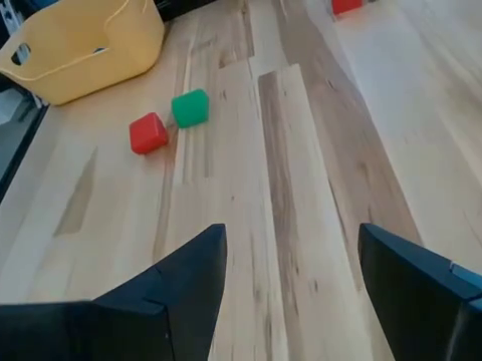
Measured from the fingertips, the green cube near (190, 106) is 0.243 meters away.
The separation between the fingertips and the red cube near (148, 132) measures 0.243 meters.
